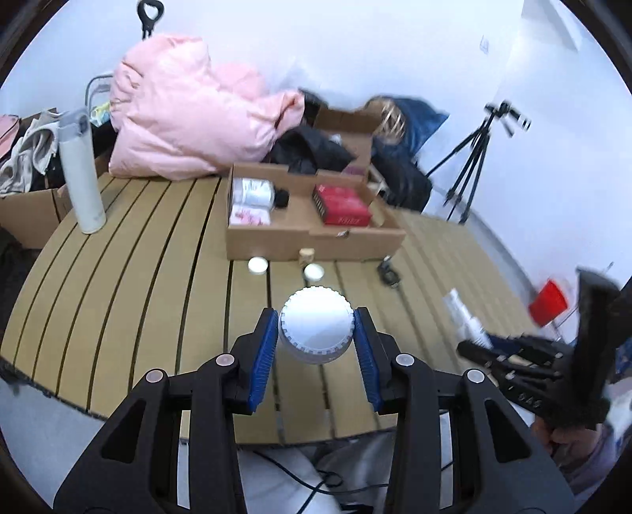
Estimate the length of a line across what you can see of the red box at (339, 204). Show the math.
Physical size ≈ 11.4 cm
Edge pixels: (315, 204), (367, 206)
Size in the image = sqrt((367 - 315)^2 + (206 - 204)^2) = 52 px
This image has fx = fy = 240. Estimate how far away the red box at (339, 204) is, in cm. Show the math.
Distance = focal length * physical size / size in the image = 240 * 11.4 / 52 = 52.6 cm
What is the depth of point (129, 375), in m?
0.191
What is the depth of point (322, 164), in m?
0.564
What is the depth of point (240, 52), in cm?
65.4
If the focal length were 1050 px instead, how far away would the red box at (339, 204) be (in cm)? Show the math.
Distance = focal length * physical size / size in the image = 1050 * 11.4 / 52 = 230.2 cm
